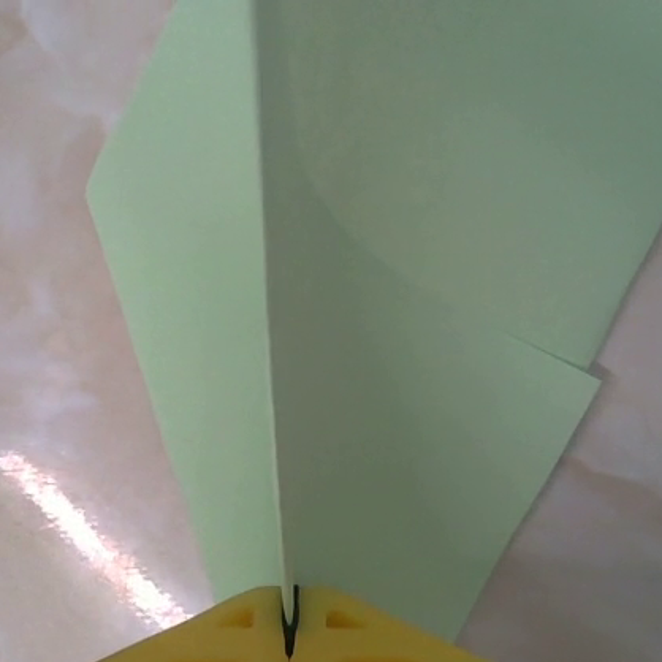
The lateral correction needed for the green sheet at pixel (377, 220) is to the right.
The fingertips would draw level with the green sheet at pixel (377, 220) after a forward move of 0.043 m.
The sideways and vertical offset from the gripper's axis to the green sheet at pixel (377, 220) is 0.015 m to the right and 0.051 m up.
